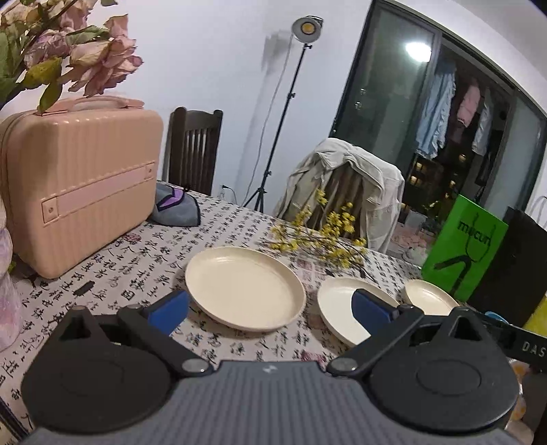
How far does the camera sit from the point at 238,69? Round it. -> That's 114 cm.
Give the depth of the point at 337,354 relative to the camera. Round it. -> That's 35 cm.
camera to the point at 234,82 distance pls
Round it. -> Maybe 116 cm.
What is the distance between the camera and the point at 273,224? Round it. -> It's 71 cm away.
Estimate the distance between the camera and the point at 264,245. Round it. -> It's 59 cm away.
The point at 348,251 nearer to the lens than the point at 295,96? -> yep
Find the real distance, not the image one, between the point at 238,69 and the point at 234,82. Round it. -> That's roughly 8 cm.
